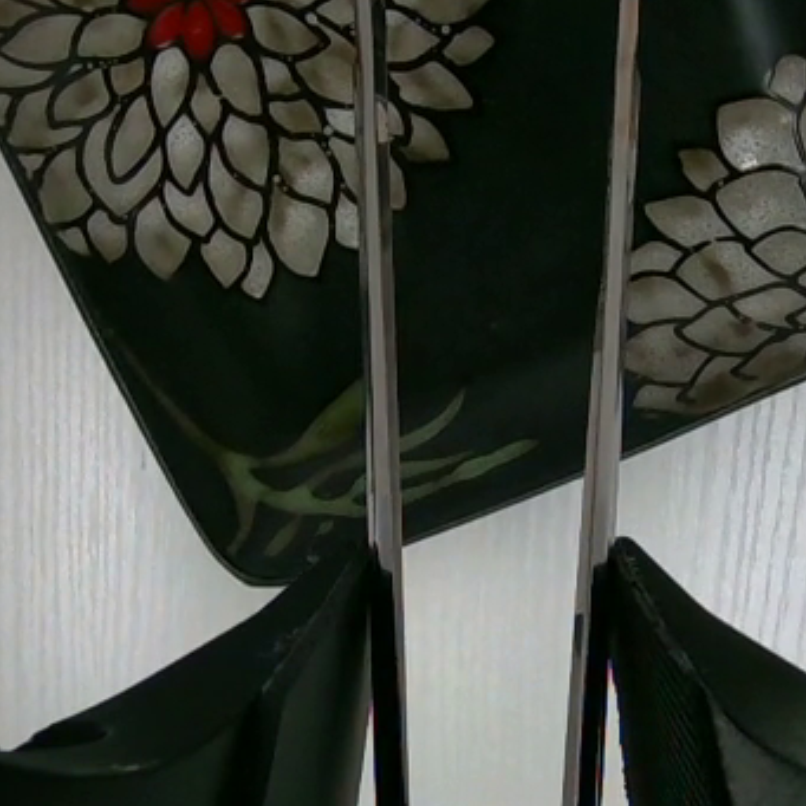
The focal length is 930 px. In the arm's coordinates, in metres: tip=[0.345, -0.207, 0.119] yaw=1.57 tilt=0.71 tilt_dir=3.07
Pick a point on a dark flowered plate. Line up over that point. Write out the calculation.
Dark flowered plate: at (150, 27)
Spot straight below the gripper: (470, 468)
Gap right in the image ≈ -0.074 m
Gap up in the image ≈ 0.105 m
Image right, in the arm's axes = (cos(yaw), sin(yaw)) = (cos(1.57), sin(1.57)) = (0.001, 1.000)
Image up, in the arm's axes = (-sin(yaw), cos(yaw)) = (-1.000, 0.001)
Move = gap right × image right + gap up × image up = -0.074 × (0.001, 1.000) + 0.105 × (-1.000, 0.001) = (-0.105, -0.074) m
Goal = tip + move = (0.345, -0.207) + (-0.105, -0.074) = (0.240, -0.281) m
Length of the move = √((-0.105)² + (-0.074)²) = 0.128 m
Lined up before moving (within 0.02 m)? 0.128 ≥ 0.02, so no
